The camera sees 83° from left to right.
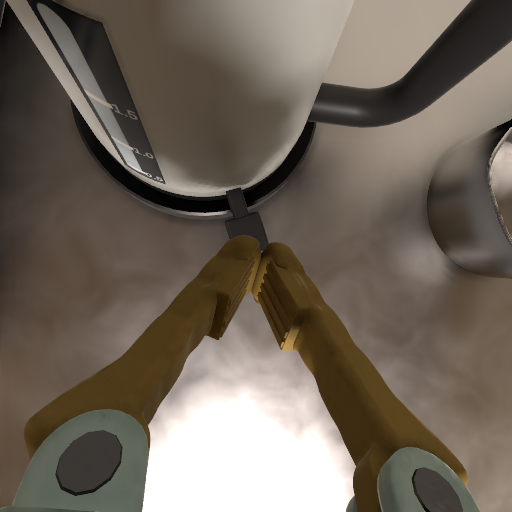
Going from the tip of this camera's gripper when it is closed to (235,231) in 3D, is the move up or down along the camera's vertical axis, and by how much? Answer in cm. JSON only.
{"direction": "up", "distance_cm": 2.1}

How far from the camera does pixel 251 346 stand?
237 mm

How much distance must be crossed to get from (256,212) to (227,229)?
2.3 centimetres

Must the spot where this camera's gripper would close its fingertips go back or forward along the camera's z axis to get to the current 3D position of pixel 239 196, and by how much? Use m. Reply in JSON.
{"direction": "forward", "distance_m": 0.061}

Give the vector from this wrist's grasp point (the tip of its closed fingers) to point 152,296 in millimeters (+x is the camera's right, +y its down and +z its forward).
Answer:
(-82, 28, 91)

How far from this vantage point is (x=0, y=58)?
0.705 feet

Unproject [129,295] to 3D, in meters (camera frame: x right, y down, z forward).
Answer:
(-0.099, 0.031, 0.225)

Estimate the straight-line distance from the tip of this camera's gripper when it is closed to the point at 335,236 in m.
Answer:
0.13

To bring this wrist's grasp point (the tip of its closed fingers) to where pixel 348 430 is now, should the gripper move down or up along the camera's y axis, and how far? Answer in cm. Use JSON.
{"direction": "down", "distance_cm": 4.4}

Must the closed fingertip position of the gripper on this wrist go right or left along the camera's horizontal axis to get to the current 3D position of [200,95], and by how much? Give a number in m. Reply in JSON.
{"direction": "left", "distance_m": 0.019}

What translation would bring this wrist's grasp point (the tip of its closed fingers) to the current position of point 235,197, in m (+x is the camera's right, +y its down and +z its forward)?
(-0.014, -0.044, 0.061)

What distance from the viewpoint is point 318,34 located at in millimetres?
94

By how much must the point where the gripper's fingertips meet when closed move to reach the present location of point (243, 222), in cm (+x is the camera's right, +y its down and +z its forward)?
(-0.8, -2.7, 6.1)

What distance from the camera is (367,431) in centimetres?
7.2

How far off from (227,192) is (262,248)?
45 millimetres

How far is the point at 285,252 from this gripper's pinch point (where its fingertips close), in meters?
0.02

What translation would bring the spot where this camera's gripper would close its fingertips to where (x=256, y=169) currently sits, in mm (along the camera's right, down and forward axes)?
(0, -57, 42)

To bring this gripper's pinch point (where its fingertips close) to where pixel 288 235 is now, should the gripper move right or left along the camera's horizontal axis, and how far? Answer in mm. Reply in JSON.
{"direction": "right", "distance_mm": 28}

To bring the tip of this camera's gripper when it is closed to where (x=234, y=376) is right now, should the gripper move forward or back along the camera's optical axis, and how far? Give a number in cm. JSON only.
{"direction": "forward", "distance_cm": 9.9}
